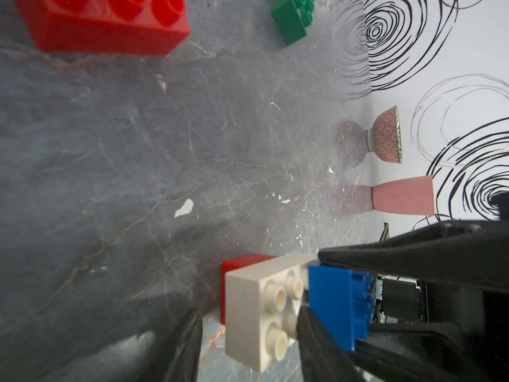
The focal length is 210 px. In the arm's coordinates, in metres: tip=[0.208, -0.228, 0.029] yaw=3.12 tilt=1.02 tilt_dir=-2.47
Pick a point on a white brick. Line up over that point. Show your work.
White brick: at (252, 307)
Where the gripper would land: (247, 314)
Gap right in the image ≈ -0.011 m, ignoring height (the point only appears right of the landing spot because of the viewpoint)
Gap up in the image ≈ 0.008 m
Image right, in the arm's axes = (cos(yaw), sin(yaw)) = (cos(3.12), sin(3.12)) = (-1.000, 0.022)
Image up, in the arm's axes = (-sin(yaw), cos(yaw)) = (-0.022, -1.000)
Move = gap right × image right + gap up × image up = -0.011 × (-1.000, 0.022) + 0.008 × (-0.022, -1.000) = (0.011, -0.008) m
Goal = tip + move = (0.208, -0.228) + (0.011, -0.008) = (0.219, -0.236) m
Distance to move = √(0.011² + (-0.008)²) = 0.014 m
Lined up before moving (within 0.02 m)? 0.014 < 0.02, so yes
